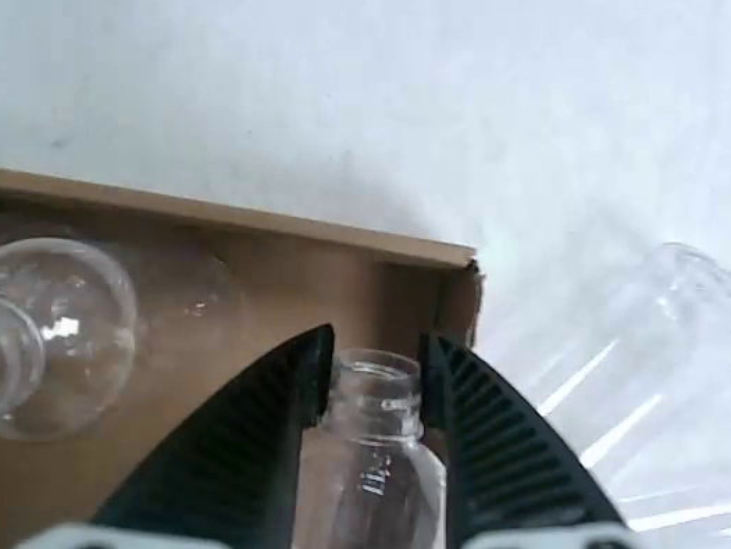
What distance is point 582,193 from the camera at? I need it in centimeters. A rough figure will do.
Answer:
20
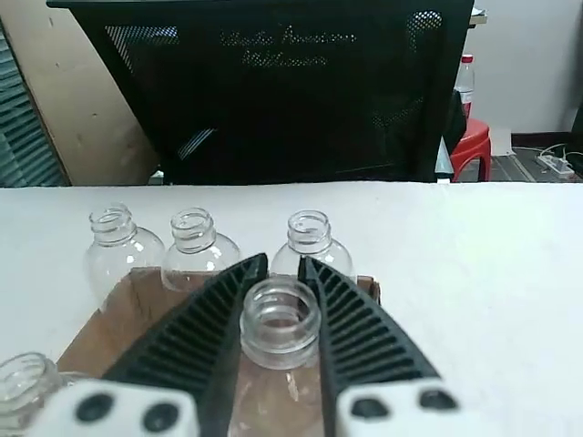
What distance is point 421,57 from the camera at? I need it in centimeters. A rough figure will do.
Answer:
45
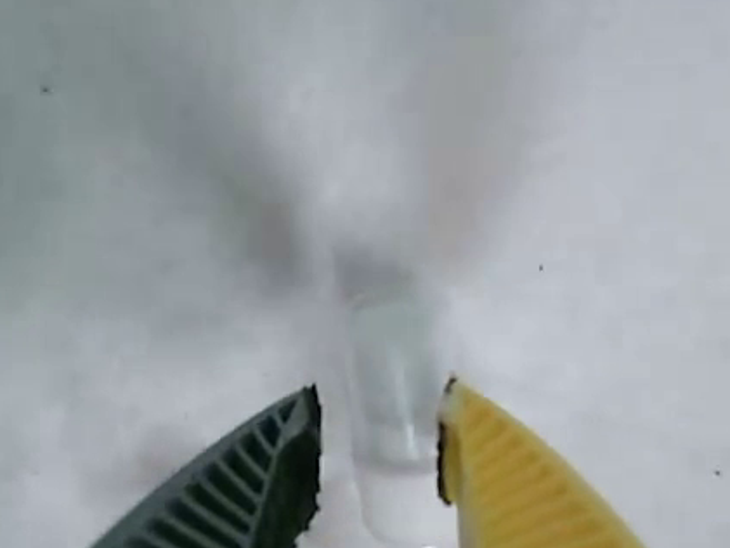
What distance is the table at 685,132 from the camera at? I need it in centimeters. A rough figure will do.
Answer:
12
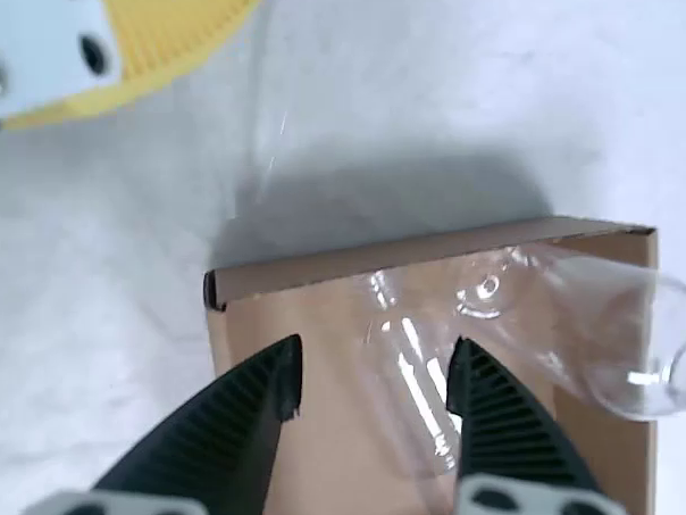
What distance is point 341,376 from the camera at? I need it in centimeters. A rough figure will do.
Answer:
22
